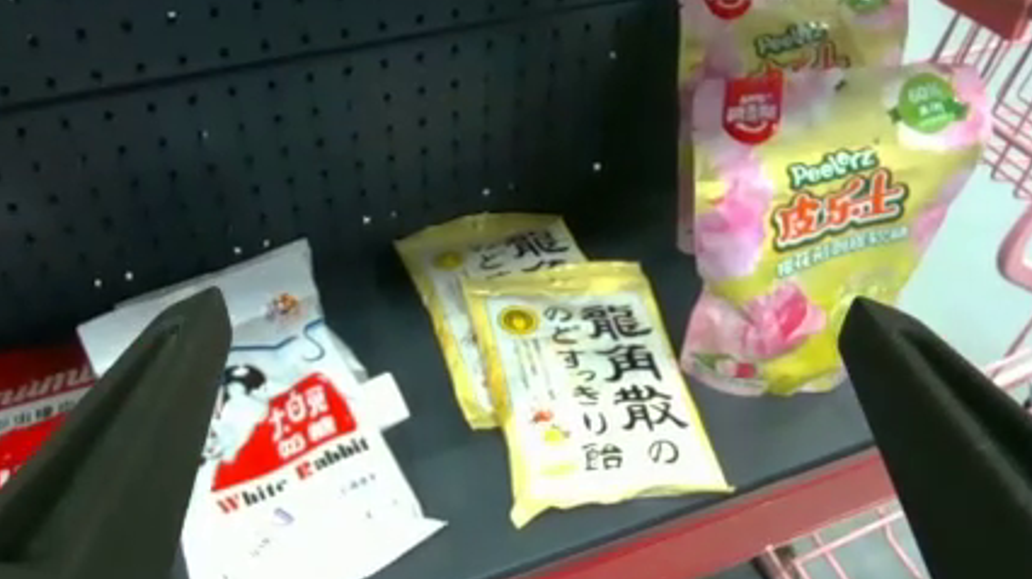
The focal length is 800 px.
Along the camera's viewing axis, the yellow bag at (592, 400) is 48cm out.
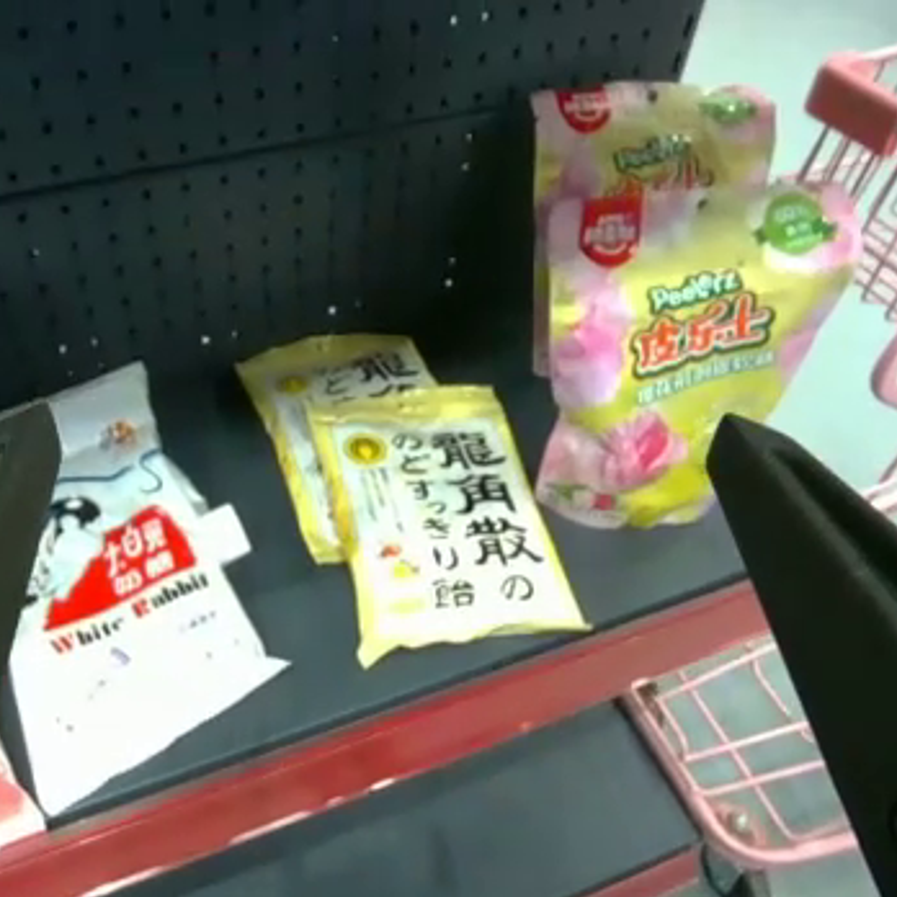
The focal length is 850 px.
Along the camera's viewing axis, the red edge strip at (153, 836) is 42cm out.
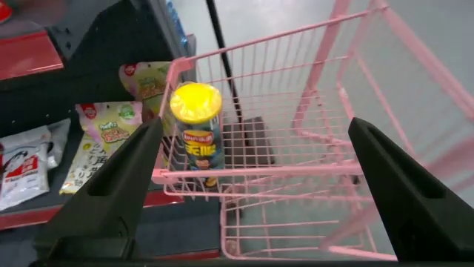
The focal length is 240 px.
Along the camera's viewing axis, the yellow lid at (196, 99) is 32cm out.
